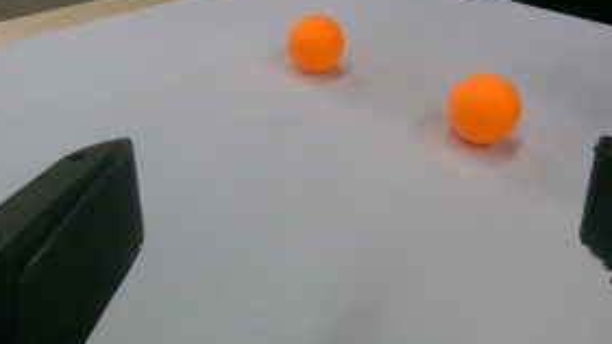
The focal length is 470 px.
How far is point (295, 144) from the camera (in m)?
0.267
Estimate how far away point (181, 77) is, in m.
0.321
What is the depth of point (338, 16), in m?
0.435
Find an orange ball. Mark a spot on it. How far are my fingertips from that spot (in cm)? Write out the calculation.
Where the fingertips would meet: pixel (351, 158), depth ≈ 11.4 cm
Orange ball: pixel (482, 107), depth ≈ 25.5 cm
Ahead = object depth - fingertip depth = 25.5 - 11.4 = 14.1 cm
Right of the fingertips ≈ 8.2 cm
Down from the fingertips ≈ -1.8 cm
Straight-line distance = √(ahead² + right² + down²) = √(14.1² + 8.2² + (-1.8)²) = 16.4 cm
